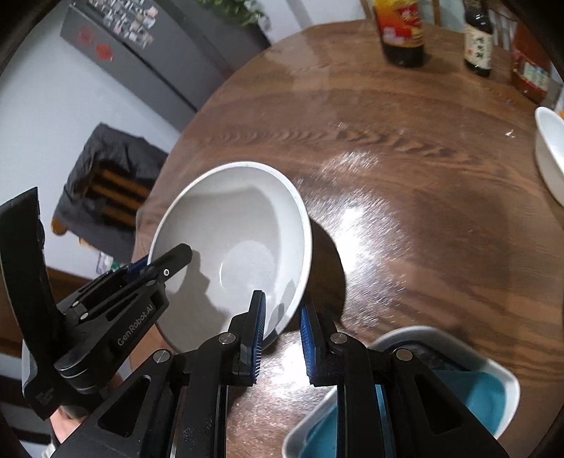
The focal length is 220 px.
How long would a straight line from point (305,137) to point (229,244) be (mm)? about 131 mm
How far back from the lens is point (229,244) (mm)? about 182 mm
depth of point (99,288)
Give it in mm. about 118 mm
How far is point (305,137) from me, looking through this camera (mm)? about 205 mm
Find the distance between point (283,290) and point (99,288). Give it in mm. about 143 mm
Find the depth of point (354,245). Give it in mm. about 153 mm
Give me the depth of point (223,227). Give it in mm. about 180 mm
